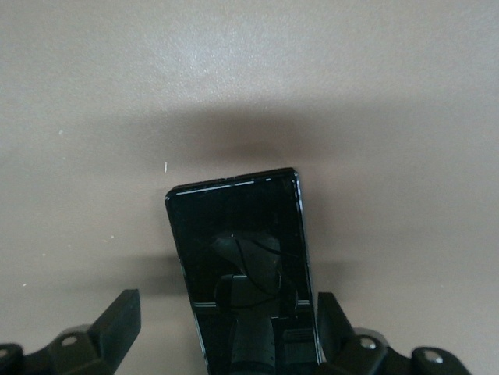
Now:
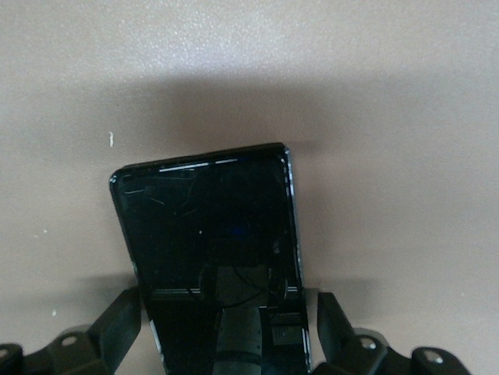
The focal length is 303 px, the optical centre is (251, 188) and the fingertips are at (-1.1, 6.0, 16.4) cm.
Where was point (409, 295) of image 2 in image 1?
[394, 283]
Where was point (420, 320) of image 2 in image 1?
[405, 306]
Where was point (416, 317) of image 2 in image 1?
[401, 303]
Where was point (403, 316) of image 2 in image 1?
[389, 301]
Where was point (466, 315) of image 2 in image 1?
[447, 303]
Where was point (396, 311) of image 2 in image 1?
[383, 296]
